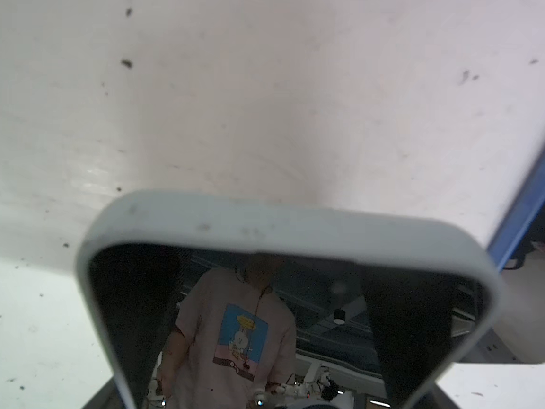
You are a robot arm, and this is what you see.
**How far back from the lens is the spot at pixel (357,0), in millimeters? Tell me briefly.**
Relative to the camera, the spot at pixel (357,0) sits at a depth of 83 mm.

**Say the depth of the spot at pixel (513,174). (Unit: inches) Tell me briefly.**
The z-distance from the camera to the spot at pixel (513,174) is 4.6 in.

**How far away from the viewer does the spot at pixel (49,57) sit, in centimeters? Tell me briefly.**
Along the camera's viewing axis, the spot at pixel (49,57) is 7.8 cm out.

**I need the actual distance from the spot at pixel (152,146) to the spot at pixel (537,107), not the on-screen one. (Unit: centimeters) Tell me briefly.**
The distance from the spot at pixel (152,146) to the spot at pixel (537,107) is 12.4 cm.

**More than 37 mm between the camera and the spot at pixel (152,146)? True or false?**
True.

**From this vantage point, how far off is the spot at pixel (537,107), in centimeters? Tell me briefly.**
The estimated depth of the spot at pixel (537,107) from the camera is 10.6 cm.

